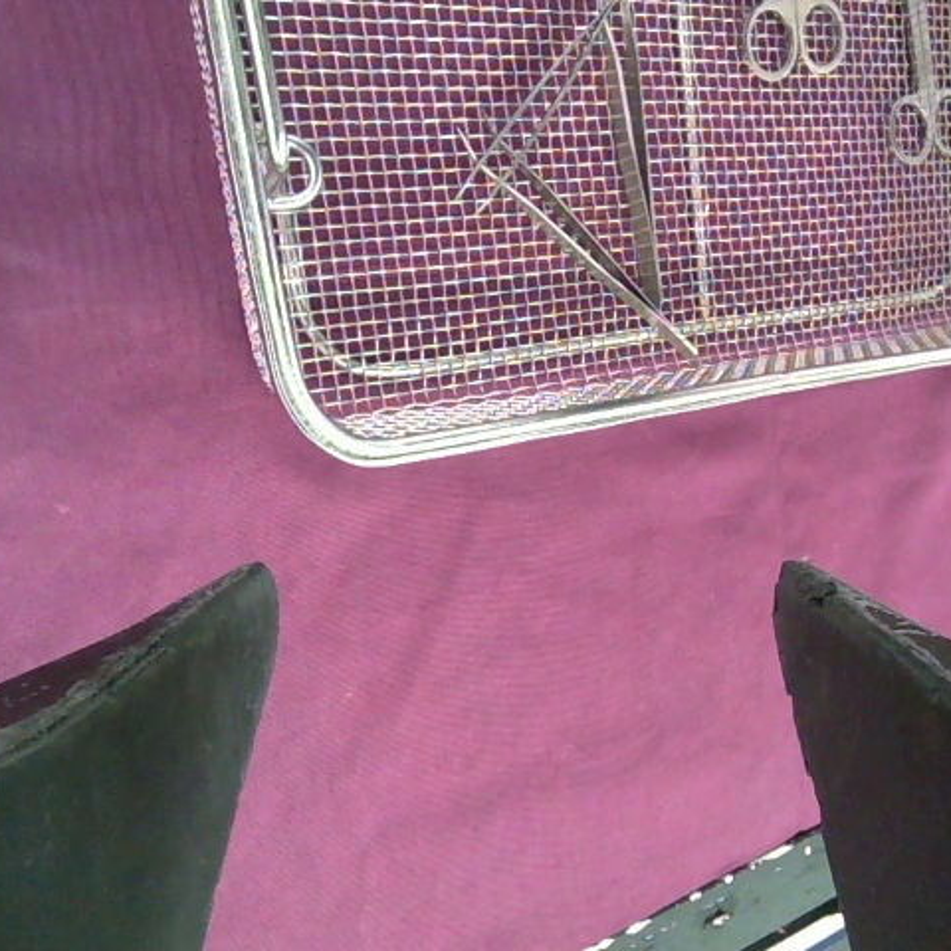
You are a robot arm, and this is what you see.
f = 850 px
sideways move to the cloth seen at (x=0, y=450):
left 14.6 cm
